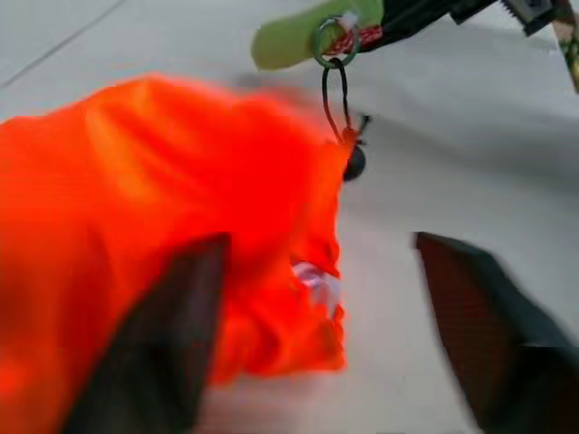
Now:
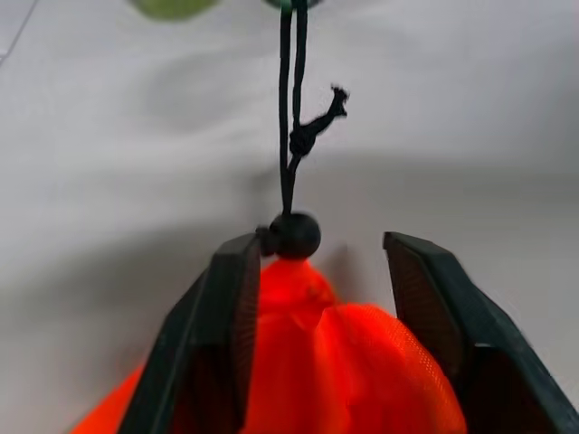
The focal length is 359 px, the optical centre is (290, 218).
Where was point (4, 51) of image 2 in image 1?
out of view
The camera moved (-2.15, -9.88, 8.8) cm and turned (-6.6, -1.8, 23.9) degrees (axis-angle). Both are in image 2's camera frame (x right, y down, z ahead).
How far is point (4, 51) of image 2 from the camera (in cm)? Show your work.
Same point in image 1: out of view, so can't triangulate
Depth by eye ~ 23.6 cm
